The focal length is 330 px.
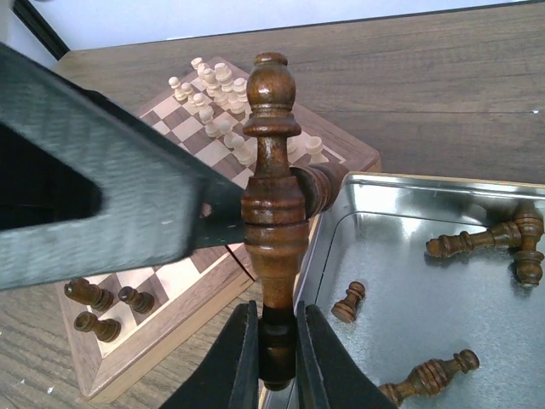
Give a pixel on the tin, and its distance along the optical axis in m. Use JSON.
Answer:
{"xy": [409, 281], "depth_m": 0.230}

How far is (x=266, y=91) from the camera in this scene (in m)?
0.079

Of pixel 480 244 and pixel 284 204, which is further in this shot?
pixel 480 244

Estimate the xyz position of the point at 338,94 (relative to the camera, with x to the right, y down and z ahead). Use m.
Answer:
(0.075, -0.122, 0.366)

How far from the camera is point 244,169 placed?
0.307 meters

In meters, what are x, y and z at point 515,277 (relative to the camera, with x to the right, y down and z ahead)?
(0.158, 0.047, 0.212)

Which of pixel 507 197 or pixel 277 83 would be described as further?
pixel 507 197

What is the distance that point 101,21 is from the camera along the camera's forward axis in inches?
25.37

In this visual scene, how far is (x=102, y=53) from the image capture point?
2.104 ft

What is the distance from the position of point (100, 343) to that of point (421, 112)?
0.342 meters

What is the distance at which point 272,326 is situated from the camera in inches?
3.46

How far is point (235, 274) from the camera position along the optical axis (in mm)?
250

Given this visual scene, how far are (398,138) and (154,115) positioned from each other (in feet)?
0.932

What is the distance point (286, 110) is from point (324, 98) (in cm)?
30.8

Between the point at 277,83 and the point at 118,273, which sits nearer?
the point at 277,83

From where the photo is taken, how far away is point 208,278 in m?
0.254

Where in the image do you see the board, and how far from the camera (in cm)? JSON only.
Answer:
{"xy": [162, 342], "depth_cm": 24.2}

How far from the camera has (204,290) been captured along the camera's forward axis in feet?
0.817

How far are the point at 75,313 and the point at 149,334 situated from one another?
0.080 m
